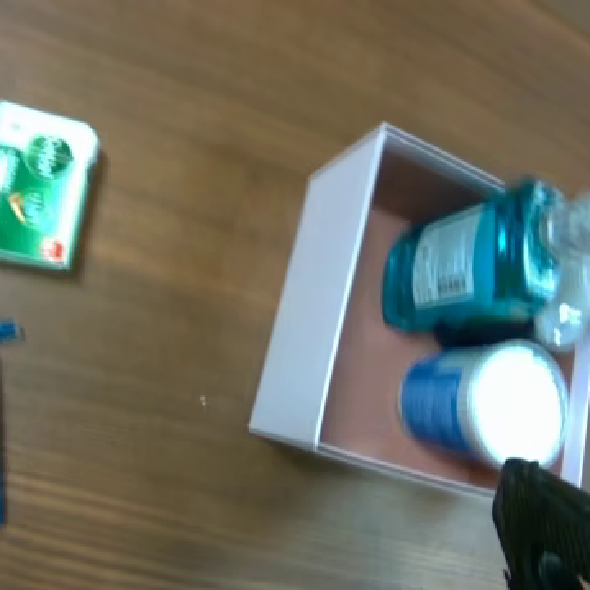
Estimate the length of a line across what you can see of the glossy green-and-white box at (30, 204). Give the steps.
Actual size ≈ 9.1 cm
Edge pixels: (15, 264), (53, 115)
Size in the image = √((53 − 15)² + (264 − 115)²) = 154 px
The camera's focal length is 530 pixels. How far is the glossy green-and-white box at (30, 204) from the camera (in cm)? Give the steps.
Distance from the camera = focal length × actual size / size in the image = 530 × 9.1 / 154 = 31.3 cm
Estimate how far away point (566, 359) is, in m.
0.35
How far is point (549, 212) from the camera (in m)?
0.27
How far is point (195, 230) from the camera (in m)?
0.36
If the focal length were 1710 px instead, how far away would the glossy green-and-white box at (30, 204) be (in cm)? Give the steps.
Distance from the camera = focal length × actual size / size in the image = 1710 × 9.1 / 154 = 101.0 cm
